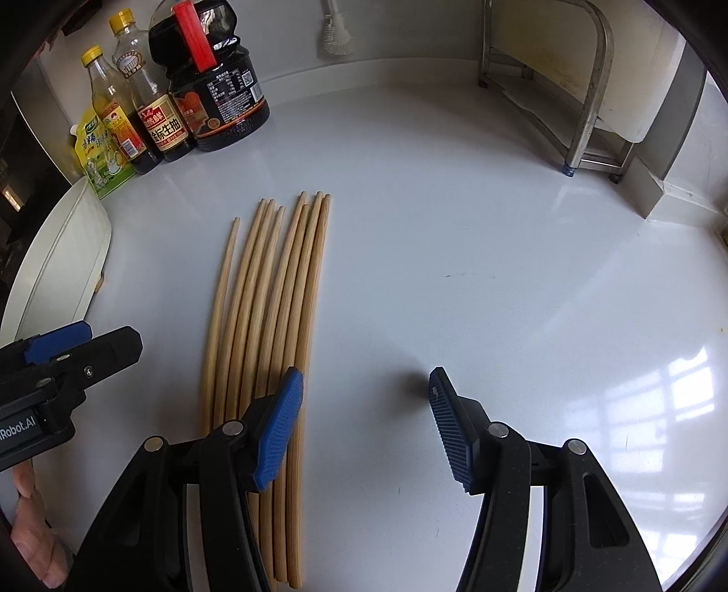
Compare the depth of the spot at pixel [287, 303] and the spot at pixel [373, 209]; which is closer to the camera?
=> spot at pixel [287, 303]
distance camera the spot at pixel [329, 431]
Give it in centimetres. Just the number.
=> 12.1
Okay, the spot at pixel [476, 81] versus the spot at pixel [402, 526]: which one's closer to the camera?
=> spot at pixel [402, 526]
